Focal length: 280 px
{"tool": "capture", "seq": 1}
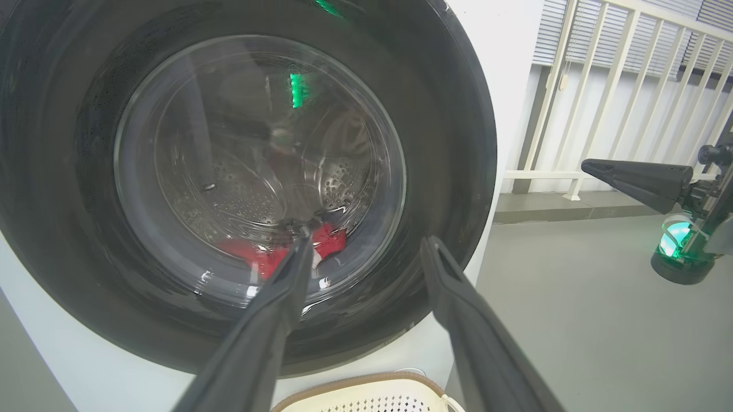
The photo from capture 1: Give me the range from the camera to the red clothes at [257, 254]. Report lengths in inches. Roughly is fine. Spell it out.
sixteen inches
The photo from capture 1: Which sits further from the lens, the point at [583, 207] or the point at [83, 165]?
the point at [583, 207]
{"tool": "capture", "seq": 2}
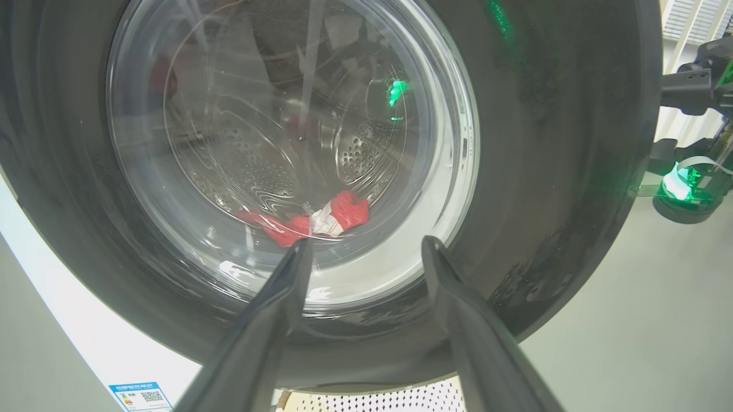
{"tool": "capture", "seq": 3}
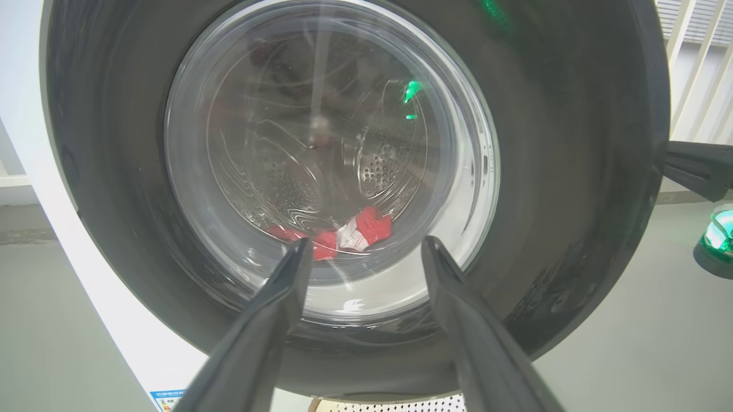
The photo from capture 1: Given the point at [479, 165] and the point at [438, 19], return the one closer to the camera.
the point at [438, 19]
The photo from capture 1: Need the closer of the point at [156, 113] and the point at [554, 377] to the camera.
the point at [156, 113]
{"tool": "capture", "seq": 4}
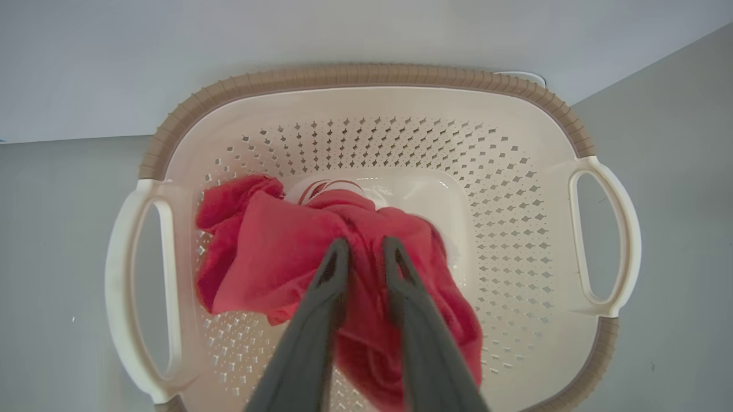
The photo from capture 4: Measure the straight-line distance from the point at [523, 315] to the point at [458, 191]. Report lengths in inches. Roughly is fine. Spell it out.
five inches
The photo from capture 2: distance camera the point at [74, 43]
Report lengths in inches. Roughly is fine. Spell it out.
eight inches
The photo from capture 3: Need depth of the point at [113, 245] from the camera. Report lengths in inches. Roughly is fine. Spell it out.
ten inches
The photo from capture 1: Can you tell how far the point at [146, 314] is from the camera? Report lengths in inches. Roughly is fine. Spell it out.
twelve inches
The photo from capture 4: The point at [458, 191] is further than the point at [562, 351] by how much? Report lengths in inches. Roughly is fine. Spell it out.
three inches
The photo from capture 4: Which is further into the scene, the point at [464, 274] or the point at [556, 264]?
the point at [464, 274]
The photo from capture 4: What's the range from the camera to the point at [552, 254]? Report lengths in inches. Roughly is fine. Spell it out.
eight inches
